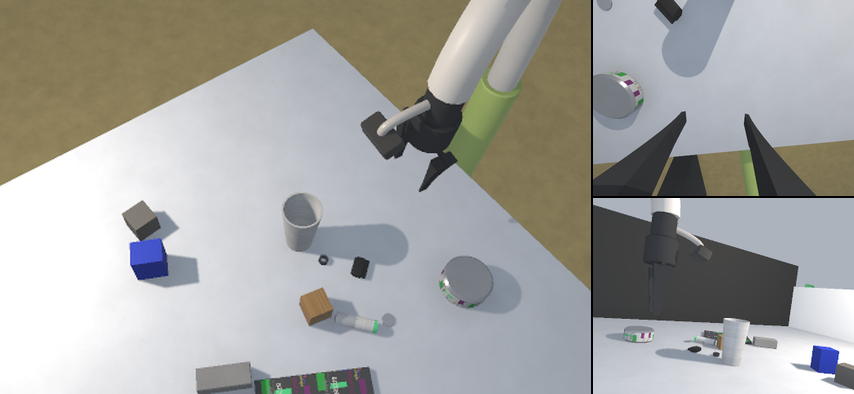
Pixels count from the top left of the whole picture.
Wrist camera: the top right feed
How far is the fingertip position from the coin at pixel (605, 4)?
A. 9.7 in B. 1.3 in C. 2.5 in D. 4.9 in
A. 9.7 in

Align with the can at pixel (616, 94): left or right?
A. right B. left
B. left

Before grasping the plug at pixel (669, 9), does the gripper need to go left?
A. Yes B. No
A. Yes

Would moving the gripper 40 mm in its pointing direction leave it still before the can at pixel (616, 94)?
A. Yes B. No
A. Yes

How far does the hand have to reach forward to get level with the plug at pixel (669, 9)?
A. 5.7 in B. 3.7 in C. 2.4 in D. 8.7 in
B. 3.7 in

